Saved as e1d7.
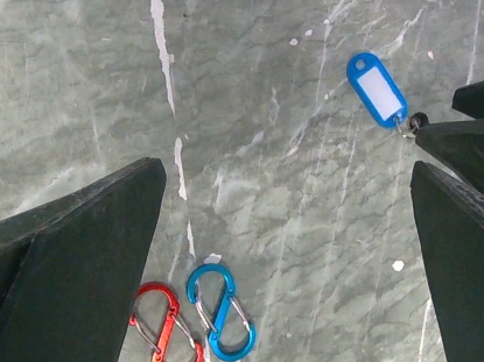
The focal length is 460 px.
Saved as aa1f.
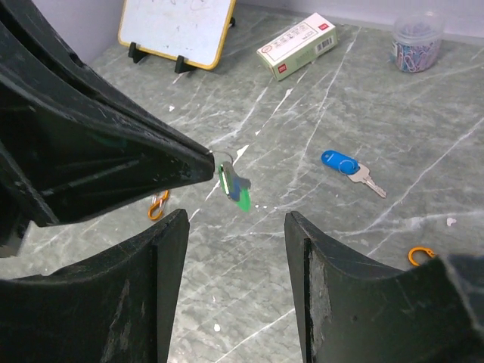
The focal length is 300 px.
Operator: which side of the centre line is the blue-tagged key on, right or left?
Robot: right
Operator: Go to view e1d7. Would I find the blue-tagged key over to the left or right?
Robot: right
